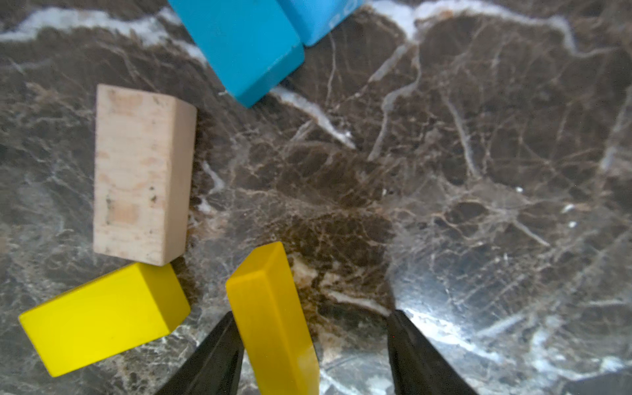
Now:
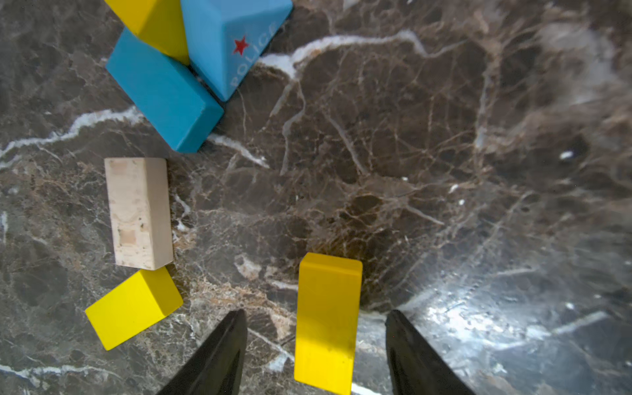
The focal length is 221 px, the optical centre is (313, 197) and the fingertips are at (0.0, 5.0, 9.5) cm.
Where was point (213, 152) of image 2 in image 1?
[275, 112]
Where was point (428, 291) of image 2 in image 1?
[515, 316]
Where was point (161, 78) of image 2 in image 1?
out of view
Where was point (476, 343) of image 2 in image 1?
[552, 372]
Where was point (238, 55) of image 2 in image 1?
out of view
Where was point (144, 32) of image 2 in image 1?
out of view
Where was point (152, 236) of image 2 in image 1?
[167, 217]
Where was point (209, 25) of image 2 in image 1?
out of view
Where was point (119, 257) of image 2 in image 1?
[102, 241]
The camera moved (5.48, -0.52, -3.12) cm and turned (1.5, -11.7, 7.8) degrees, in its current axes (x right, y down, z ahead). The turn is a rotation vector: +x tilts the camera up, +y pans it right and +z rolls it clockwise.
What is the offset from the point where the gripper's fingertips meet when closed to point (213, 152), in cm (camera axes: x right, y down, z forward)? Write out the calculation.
Match in image 1: (275, 112)
Lens distortion: small
Without the rotation = (275, 112) rotated by (-1.5, 11.7, -7.8) degrees = (310, 123)
Parallax in x = 310 - 213 = 97 px
Pixels from centre = 310 - 313 = -3 px
Depth = (focal length * move right - pixels from centre * move ahead) / parallax = (221 * 5.48 - (-3) * (-3.12)) / 97 = (1211.08 - 9.36) / 97 = 1201.72 / 97 = 12.4 cm
Right of the camera = (x - centre x) * depth / focal length = (213 - 313) * 12.4 / 221 = -5.6 cm
Down from the camera = (y - centre y) * depth / focal length = (152 - 197) * 12.4 / 221 = -2.5 cm
From the fingertips = (right, down, depth) - fingertips = (-5.6, -2.5, 12.4) - (0.0, 5.0, 9.5) = (-5.6, -7.5, 2.9) cm
Would closing now pinch that exact spot? no
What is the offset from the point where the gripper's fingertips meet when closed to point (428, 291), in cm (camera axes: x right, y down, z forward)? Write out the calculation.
Match in image 1: (515, 316)
Lens distortion: small
Without the rotation = (515, 316) rotated by (-1.5, 11.7, -7.8) degrees = (645, 317)
Parallax in x = 645 - 428 = 217 px
Pixels from centre = 645 - 313 = 332 px
Depth = (focal length * move right - pixels from centre * move ahead) / parallax = (221 * 5.48 - 332 * (-3.12)) / 217 = (1211.08 - (-1035.84)) / 217 = 2246.92 / 217 = 10.4 cm
Right of the camera ~ 5.4 cm
Down from the camera ~ 4.2 cm
From the fingertips = (right, down, depth) - fingertips = (5.4, 4.2, 10.4) - (0.0, 5.0, 9.5) = (5.4, -0.8, 0.9) cm
Would closing now pinch that exact spot? no
